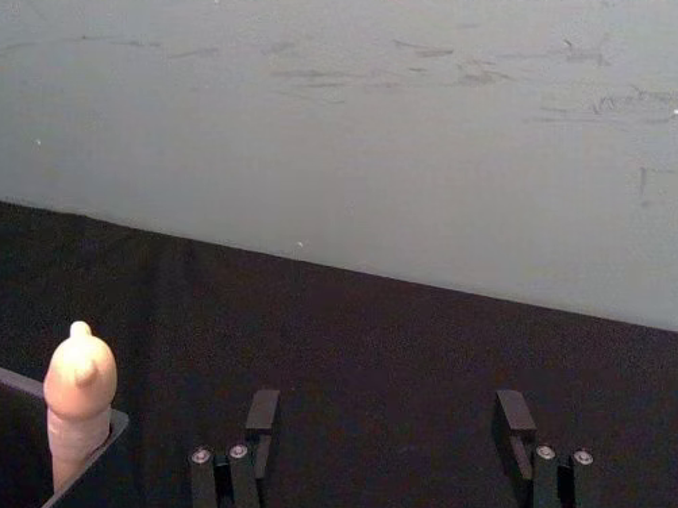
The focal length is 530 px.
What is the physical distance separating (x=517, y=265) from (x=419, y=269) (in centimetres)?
7.8

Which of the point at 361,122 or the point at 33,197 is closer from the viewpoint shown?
the point at 361,122

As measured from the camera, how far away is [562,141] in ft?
1.09

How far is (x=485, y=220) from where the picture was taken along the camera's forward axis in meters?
0.38

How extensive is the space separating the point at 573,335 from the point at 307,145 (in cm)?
23.8

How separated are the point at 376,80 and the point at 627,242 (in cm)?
20.3

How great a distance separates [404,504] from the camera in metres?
0.27

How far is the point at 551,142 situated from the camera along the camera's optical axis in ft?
1.10

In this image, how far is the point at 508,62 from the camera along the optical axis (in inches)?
12.72

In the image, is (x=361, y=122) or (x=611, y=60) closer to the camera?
(x=611, y=60)

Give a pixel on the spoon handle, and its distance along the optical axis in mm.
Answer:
[77,393], 138 mm

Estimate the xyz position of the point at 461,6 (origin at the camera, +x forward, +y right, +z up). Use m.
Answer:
(0.318, 0.075, 0.152)

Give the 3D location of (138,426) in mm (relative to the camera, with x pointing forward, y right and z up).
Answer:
(316, -116, -100)

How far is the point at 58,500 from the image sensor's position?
5.41 inches

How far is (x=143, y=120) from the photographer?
18.29 inches

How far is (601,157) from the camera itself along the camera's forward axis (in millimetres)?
328

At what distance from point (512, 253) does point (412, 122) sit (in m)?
0.12

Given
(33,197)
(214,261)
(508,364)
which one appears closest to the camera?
(508,364)
